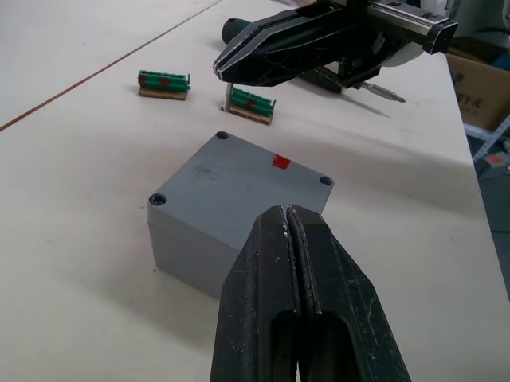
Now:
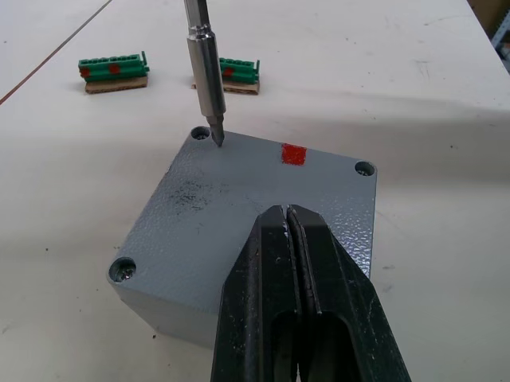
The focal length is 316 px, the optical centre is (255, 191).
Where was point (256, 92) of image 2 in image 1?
[268, 123]
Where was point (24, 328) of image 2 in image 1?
[67, 240]
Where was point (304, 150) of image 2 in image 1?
[289, 161]
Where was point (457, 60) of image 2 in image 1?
[433, 135]
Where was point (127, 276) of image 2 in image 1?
[160, 204]
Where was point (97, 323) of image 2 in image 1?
[118, 249]
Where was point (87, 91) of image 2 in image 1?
[139, 94]
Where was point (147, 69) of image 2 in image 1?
[189, 88]
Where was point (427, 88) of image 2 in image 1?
[403, 150]
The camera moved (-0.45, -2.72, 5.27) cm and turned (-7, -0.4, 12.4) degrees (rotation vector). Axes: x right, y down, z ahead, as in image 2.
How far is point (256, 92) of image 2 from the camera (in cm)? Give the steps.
Same point in image 1: (268, 123)
Lens distortion: small
With the camera's turn undone = (268, 123) rotated by (7, 0.4, -12.4) degrees = (251, 80)
Shift in y = 80 - 92 = -12 px
Pixels from centre = 80 - 191 = -111 px
Depth = (focal length · move down - pixels from centre · move ahead) / shift = (316 · (-2.72) - (-111) · 5.27) / (-12) = (-859.52 - (-584.97)) / (-12) = -274.55 / (-12) = 22.9 cm
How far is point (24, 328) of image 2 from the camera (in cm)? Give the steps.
Same point in image 1: (67, 240)
Lens distortion: small
With the camera's turn undone = (67, 240) rotated by (7, 0.4, -12.4) degrees = (84, 239)
Shift in y = 239 - 328 = -89 px
Pixels from centre = 239 - 191 = 48 px
Depth = (focal length · move down - pixels from centre · move ahead) / shift = (316 · (-2.72) - 48 · 5.27) / (-89) = (-859.52 - 252.96) / (-89) = -1112.48 / (-89) = 12.5 cm
